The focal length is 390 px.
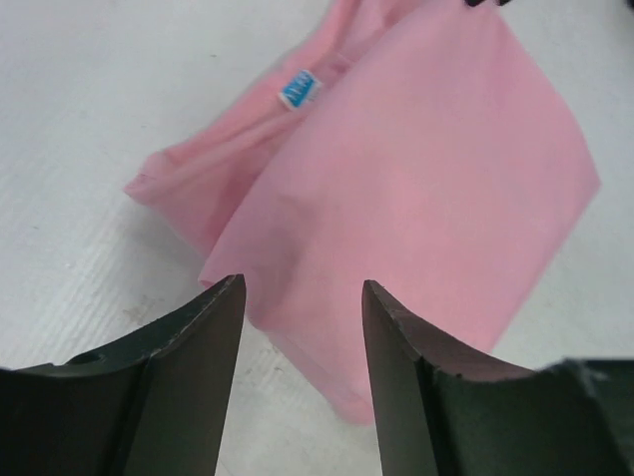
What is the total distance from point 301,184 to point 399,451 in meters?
0.124

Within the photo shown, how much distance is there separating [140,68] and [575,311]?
1.132 ft

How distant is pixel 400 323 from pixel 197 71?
180mm

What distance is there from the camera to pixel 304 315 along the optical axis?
0.190 m

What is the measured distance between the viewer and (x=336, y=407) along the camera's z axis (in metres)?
0.234

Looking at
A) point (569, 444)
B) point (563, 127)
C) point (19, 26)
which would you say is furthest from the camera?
point (563, 127)

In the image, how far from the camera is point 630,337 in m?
0.328

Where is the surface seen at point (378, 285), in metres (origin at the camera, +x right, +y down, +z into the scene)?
(0.021, 0.016, 0.133)

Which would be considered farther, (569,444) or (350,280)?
(350,280)

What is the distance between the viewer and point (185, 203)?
0.200 metres

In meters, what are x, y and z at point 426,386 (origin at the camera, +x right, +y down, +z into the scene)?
(0.018, 0.024, 0.063)

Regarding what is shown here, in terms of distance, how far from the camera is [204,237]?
20.5cm

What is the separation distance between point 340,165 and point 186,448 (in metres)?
0.137

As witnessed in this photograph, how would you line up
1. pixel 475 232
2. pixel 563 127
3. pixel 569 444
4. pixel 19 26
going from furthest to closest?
pixel 563 127 → pixel 475 232 → pixel 19 26 → pixel 569 444

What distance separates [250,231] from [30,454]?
138mm

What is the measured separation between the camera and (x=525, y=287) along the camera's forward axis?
25.6cm

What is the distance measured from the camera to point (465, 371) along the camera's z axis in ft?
0.214

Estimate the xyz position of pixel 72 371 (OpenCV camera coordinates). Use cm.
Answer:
(-3.8, 2.1, 6.0)

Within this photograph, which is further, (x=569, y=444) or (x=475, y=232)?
(x=475, y=232)

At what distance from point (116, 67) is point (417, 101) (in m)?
0.156

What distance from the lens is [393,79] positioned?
20.2cm

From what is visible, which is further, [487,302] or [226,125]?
[487,302]

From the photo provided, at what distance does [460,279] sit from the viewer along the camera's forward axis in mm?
231
